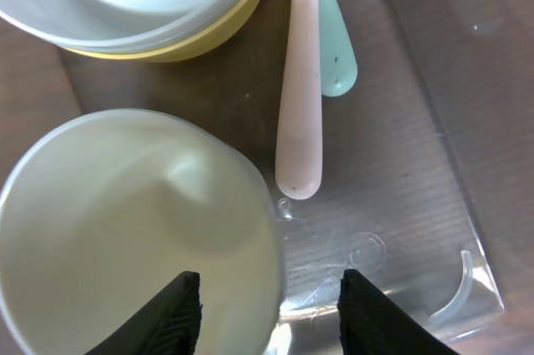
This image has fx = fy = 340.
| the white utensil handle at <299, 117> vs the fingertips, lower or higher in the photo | higher |
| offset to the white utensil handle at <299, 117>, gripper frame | 18 mm right, 24 mm up, 83 mm forward |
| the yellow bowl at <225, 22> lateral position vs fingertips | 12 mm left |
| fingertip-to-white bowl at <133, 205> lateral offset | 58 mm left |
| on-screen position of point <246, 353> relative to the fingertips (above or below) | below |
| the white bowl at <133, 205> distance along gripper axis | 60 mm |
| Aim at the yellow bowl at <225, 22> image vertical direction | up |
